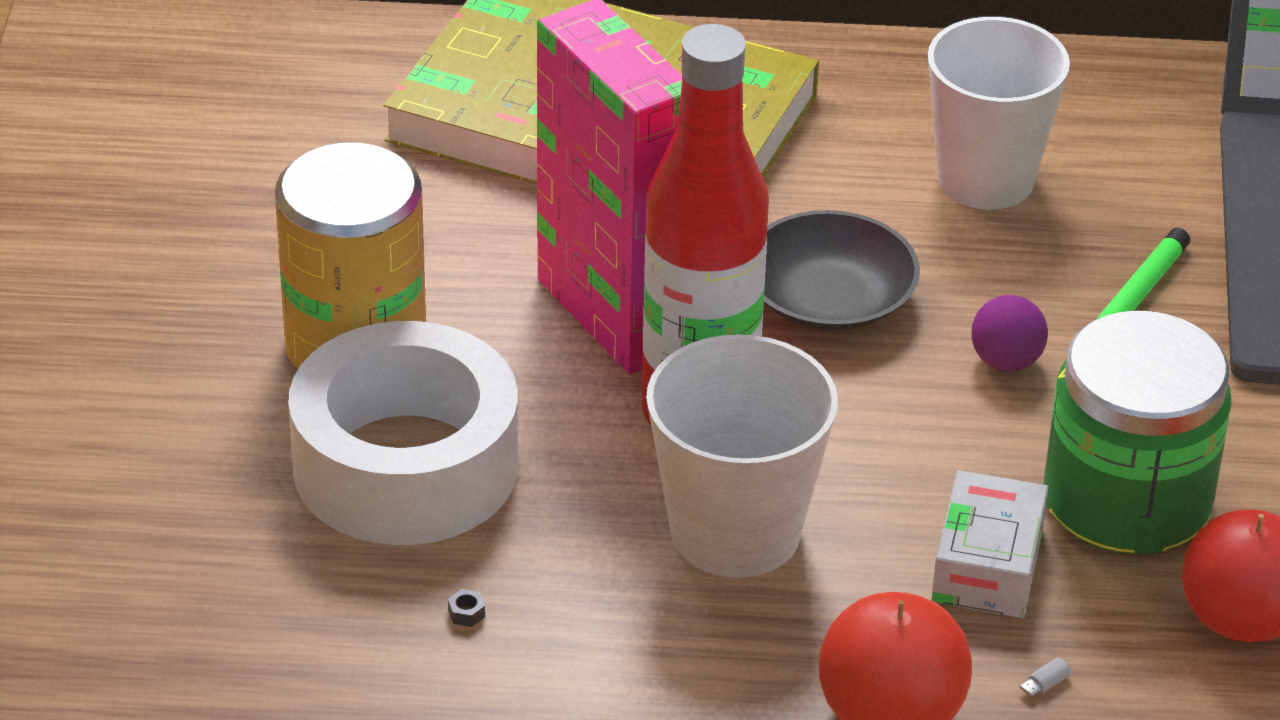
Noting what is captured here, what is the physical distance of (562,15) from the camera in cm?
176.5

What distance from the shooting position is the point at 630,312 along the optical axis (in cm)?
179.1

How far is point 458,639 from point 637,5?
765 millimetres

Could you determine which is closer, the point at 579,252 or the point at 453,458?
the point at 453,458

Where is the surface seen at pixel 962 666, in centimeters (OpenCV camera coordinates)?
(14.8, 14.0, 160.3)

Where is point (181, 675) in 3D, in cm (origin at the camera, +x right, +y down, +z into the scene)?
(-21.7, 14.9, 165.5)

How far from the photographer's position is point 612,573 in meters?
1.711

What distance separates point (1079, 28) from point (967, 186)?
1.464 feet

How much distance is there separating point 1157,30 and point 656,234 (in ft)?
2.378

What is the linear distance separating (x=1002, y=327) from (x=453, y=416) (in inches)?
11.26

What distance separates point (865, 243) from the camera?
6.189 ft

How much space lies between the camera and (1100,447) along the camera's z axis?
1682 millimetres

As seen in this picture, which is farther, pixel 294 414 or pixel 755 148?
pixel 755 148

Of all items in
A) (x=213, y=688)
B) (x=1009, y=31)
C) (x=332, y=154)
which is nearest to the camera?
(x=213, y=688)

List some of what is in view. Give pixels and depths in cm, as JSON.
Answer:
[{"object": "bottle", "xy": [705, 211], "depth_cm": 168.6}]

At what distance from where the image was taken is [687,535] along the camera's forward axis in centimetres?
170.1

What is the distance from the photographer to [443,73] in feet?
6.465

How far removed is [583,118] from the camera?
1757 millimetres
